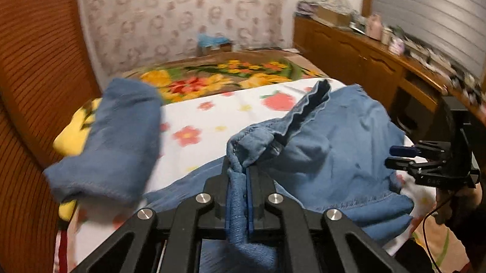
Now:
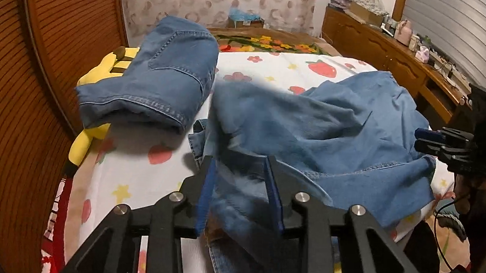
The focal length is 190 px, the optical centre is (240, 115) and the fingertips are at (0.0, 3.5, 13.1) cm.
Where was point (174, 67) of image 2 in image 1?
[119, 141]
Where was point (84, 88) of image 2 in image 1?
[51, 171]
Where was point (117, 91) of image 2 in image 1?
[75, 174]
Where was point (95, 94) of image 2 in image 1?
[60, 177]
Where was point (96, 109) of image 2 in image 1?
[63, 191]
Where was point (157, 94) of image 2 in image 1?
[104, 176]
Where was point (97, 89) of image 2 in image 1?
[61, 172]
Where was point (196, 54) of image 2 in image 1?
[138, 120]
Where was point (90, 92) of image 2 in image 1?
[56, 175]
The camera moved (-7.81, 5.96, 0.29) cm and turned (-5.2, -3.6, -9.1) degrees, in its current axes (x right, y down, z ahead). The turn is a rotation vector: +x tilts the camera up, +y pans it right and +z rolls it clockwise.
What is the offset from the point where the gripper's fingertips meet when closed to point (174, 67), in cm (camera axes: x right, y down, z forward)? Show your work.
Same point in image 1: (119, 141)
Lens distortion: too large to triangulate
Estimated depth ~ 24.7 cm
Right of the camera ~ -9.2 cm
Down from the camera ~ -6.7 cm
Offset = (right, down, depth) - fingertips = (-9.2, -6.7, 24.7) - (0.0, 3.5, 13.1) = (-9.2, -10.2, 11.6) cm
Between the fingers? no
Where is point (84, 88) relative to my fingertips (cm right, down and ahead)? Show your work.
Same point in image 1: (51, 171)
Lens distortion: too large to triangulate
Estimated depth ~ 18.8 cm
Right of the camera ~ -20.8 cm
Down from the camera ~ -3.6 cm
Offset = (right, down, depth) - fingertips = (-20.8, -3.6, 18.8) - (0.0, 3.5, 13.1) = (-20.8, -7.1, 5.7) cm
Between the fingers? no
